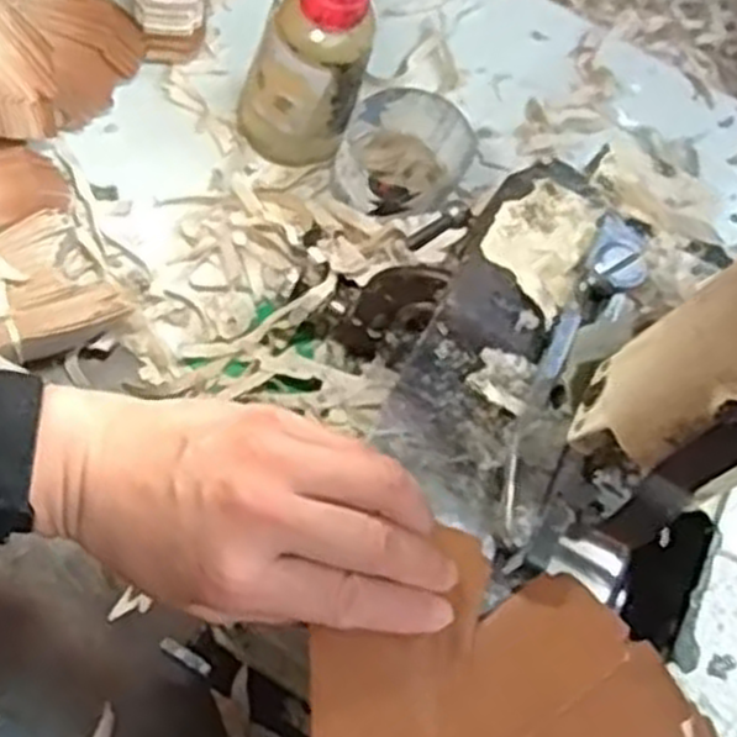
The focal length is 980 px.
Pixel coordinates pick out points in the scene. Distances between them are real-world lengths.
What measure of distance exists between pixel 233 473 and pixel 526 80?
41.1 centimetres

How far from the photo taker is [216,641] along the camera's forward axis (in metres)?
0.462

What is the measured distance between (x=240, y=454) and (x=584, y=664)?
14.0 cm

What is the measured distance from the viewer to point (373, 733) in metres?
0.329

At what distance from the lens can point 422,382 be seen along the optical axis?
397 mm

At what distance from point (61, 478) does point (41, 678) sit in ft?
0.570

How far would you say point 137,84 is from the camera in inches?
22.13

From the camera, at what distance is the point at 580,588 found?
1.217ft

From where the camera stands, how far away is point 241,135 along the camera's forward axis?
1.868ft

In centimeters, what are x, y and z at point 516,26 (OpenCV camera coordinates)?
(9.0, -21.8, 64.2)

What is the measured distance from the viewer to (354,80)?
51.3cm

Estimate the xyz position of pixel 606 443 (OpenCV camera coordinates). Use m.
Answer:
(0.071, 0.022, 0.327)

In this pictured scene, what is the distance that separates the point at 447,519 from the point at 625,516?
0.086 meters

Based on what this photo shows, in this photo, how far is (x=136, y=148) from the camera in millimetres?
552

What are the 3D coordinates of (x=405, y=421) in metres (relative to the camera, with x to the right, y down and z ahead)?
(0.012, 0.019, 0.382)

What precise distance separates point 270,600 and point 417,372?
123mm

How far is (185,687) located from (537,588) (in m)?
0.182

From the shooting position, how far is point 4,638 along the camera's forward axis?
0.446 meters
